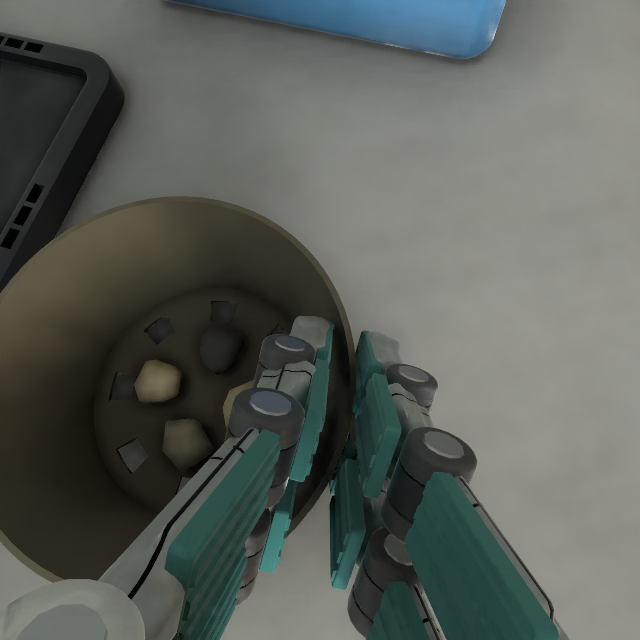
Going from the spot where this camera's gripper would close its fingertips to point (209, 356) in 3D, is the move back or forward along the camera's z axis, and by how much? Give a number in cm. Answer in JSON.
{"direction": "forward", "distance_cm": 4.8}

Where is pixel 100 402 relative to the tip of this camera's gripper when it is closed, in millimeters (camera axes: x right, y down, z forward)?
(-99, 7, 56)

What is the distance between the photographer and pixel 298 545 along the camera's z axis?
190mm

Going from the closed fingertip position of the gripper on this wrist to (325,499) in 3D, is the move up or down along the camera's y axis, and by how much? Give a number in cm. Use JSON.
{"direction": "down", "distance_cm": 4.6}

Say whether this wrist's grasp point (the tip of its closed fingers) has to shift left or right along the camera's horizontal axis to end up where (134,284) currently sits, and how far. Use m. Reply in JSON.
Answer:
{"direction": "left", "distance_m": 0.082}

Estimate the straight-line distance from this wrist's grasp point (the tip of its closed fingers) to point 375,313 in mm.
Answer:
82

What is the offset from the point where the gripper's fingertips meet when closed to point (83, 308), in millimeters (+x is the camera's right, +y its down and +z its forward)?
(-99, -34, 41)

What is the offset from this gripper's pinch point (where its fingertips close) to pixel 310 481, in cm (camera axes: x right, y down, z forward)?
(-0.6, 2.3, 0.3)

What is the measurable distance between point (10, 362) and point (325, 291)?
115mm

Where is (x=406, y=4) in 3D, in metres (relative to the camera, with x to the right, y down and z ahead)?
(0.044, -0.159, 0.233)

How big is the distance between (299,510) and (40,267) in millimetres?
123

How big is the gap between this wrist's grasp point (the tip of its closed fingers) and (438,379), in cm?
7.8

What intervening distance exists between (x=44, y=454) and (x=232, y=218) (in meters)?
0.11

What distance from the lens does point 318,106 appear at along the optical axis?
254 millimetres

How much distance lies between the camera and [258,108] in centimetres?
25.6

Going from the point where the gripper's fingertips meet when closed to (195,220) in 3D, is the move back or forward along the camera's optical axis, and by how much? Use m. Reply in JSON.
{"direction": "forward", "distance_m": 0.027}

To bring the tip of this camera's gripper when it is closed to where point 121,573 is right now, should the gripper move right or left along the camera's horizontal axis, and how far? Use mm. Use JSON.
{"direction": "left", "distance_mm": 28}

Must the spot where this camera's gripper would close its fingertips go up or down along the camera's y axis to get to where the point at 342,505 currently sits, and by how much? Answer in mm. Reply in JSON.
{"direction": "down", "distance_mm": 19}

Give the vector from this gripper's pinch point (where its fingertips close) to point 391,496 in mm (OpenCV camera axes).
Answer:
(12, 8, -49)

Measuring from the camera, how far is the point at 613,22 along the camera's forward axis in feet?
0.84
